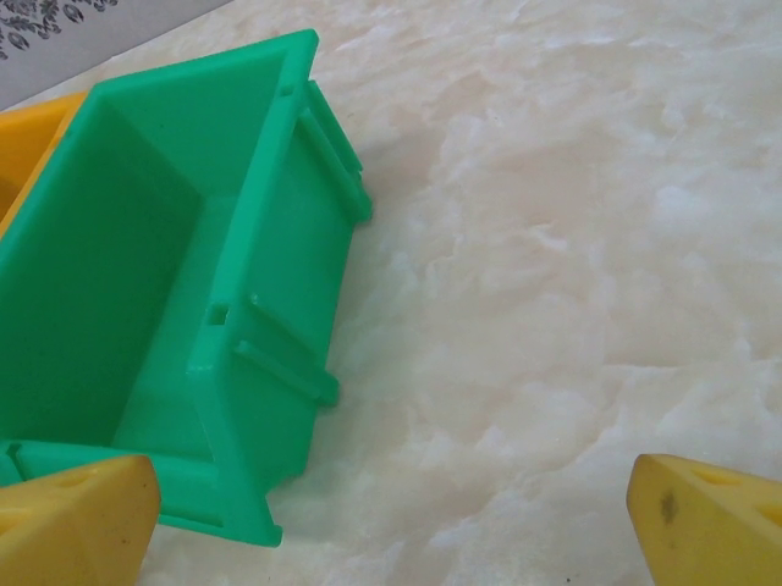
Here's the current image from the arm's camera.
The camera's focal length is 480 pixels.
Q: Would you need to slide right to line up with the green container at (x=182, y=305)?
A: no
Q: How far away does the green container at (x=182, y=305) sit from the point where this was shot in metres? Tell me briefly.
A: The camera sees the green container at (x=182, y=305) at a depth of 0.245m.
